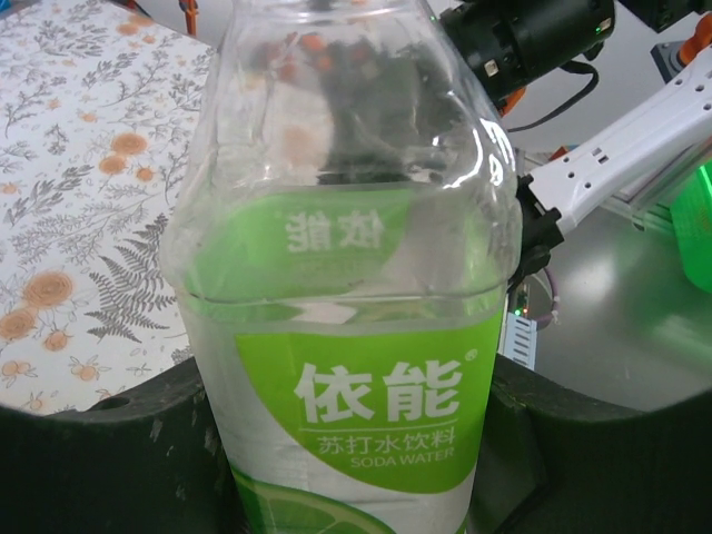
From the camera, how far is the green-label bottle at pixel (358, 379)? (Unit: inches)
The camera is 2.7 in from the green-label bottle at pixel (358, 379).
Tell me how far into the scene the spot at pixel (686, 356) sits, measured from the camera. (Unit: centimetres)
It's 57.5 cm away.
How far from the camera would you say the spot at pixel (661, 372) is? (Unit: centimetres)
The camera is 54.9 cm from the spot at pixel (661, 372).
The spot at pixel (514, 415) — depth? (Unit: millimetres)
Depth: 70 mm.
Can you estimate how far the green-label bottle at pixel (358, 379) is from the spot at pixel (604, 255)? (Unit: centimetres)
Close to 69.3 cm.
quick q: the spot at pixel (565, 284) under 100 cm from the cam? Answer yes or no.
Yes.
